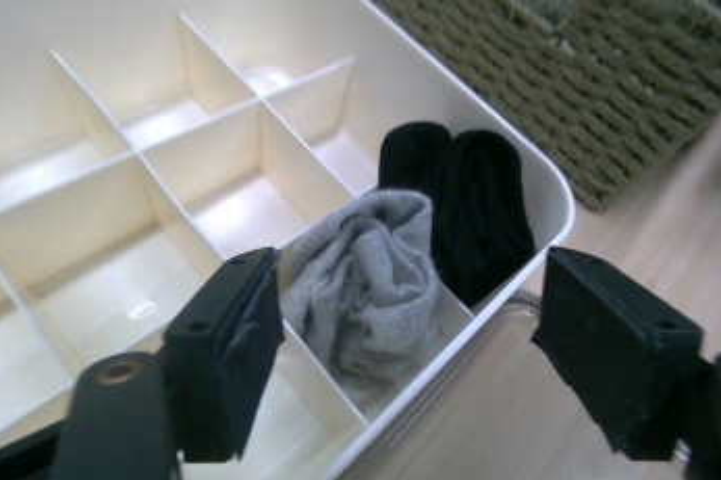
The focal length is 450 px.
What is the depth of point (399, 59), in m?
0.20
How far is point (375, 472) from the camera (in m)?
0.18
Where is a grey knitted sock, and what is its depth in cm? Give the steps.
Location: (356, 271)
Edge pixels: (358, 200), (358, 375)
Span in the image = 375 - 200 = 175 px
Actual span ≈ 6.1 cm
Distance = focal length * actual span / span in the image = 450 * 6.1 / 175 = 15.7 cm
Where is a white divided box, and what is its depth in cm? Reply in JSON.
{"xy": [69, 242], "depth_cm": 17.8}
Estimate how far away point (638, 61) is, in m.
0.22
